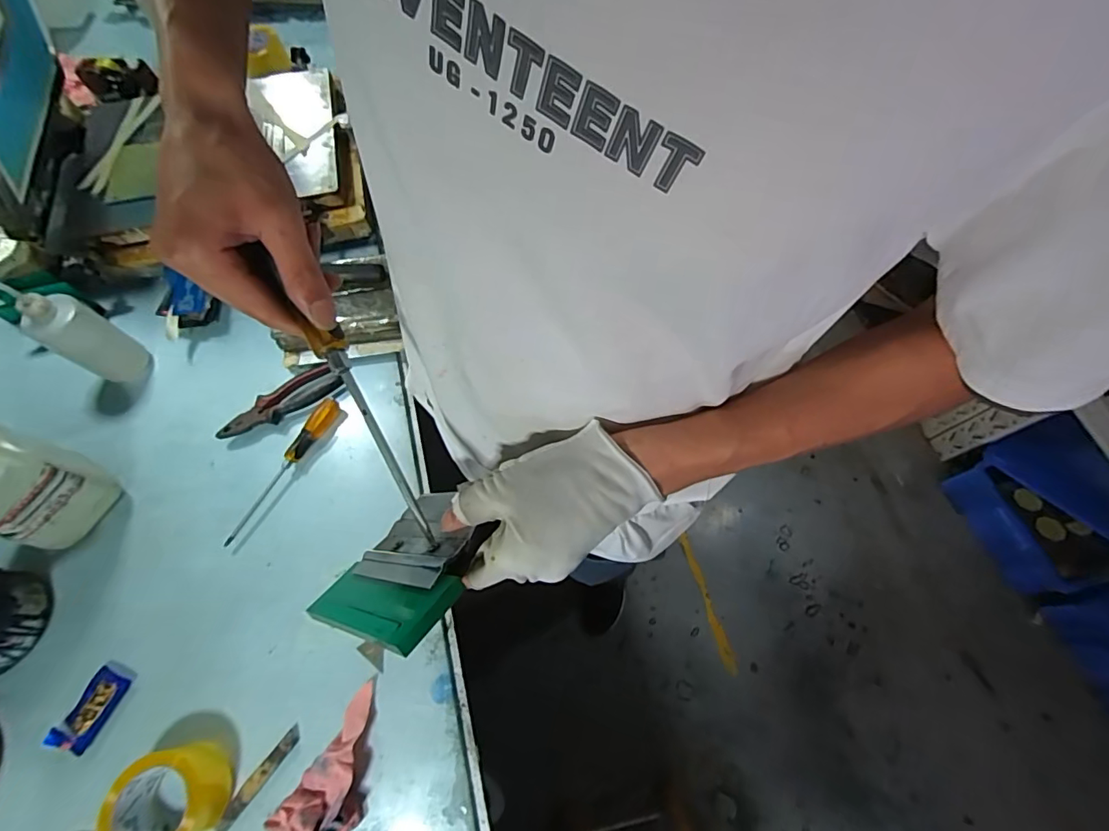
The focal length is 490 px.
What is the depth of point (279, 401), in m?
0.751
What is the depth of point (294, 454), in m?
0.710
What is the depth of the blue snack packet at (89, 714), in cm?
61.0
